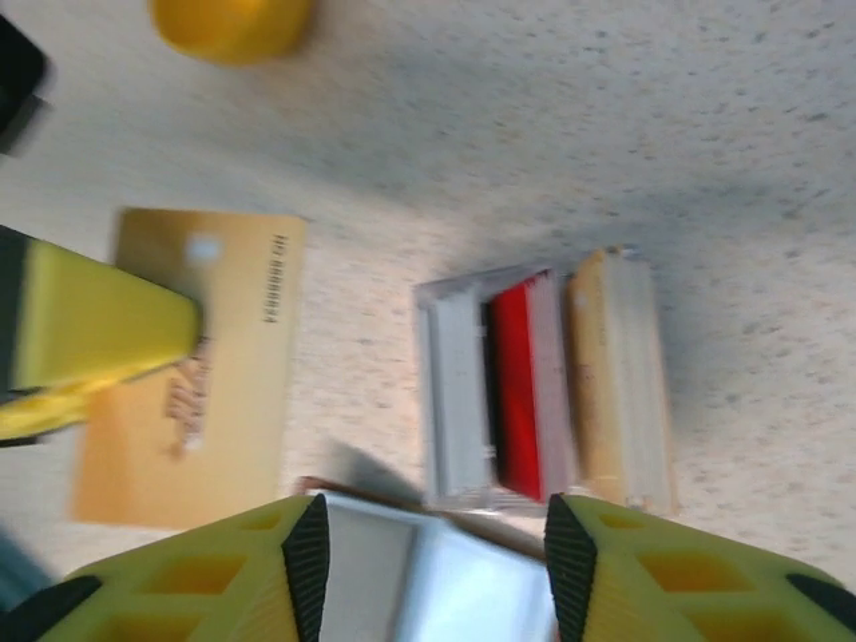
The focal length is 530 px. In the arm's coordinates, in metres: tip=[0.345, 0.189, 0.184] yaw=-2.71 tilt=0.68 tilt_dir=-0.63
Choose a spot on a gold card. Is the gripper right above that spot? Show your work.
Gold card: at (179, 444)
Where the gripper would land: (549, 451)
Gap right in the picture ≈ -0.078 m
Gap up in the picture ≈ 0.010 m
Picture right, in the arm's axes = (cos(yaw), sin(yaw)) = (cos(-2.71), sin(-2.71)) = (-0.908, -0.418)
Picture up, in the arm's axes = (-sin(yaw), cos(yaw)) = (0.418, -0.908)
Move = gap right · picture right + gap up · picture up = -0.078 · (-0.908, -0.418) + 0.010 · (0.418, -0.908) = (0.075, 0.024) m
Goal = tip + move = (0.345, 0.189) + (0.075, 0.024) = (0.420, 0.213) m
Distance to move = √(0.075² + 0.024²) = 0.079 m
Lined up (within 0.02 m)? 0.079 ≥ 0.02, so no
